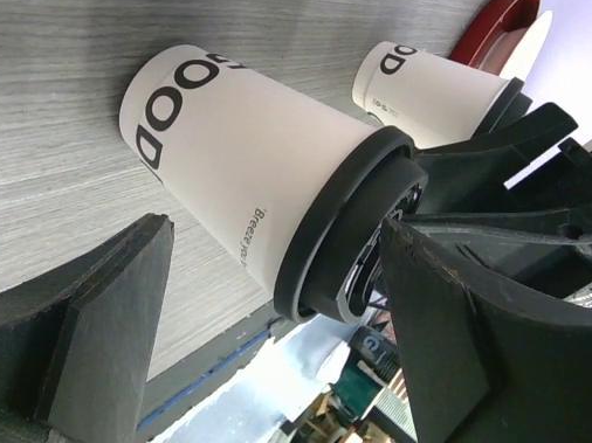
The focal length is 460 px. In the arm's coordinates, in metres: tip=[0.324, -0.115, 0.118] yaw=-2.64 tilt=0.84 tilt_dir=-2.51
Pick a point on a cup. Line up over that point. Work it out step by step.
Cup: pixel (274, 168)
Going straight down, the gripper lands at: (273, 221)
Gap right in the image ≈ 0.015 m
Gap up in the image ≈ 0.006 m
Image right, in the arm's axes = (cos(yaw), sin(yaw)) = (cos(-2.64), sin(-2.64)) = (-0.877, -0.481)
Image up, in the arm's axes = (-sin(yaw), cos(yaw)) = (0.481, -0.877)
Move = gap right * image right + gap up * image up = 0.015 * (-0.877, -0.481) + 0.006 * (0.481, -0.877) = (-0.010, -0.012) m
Target = tip + move = (0.324, -0.115) + (-0.010, -0.012) = (0.314, -0.127) m
Length of the move = sqrt((-0.010)^2 + (-0.012)^2) = 0.016 m
Lined up already (within 0.02 m)? 0.016 < 0.02, so yes
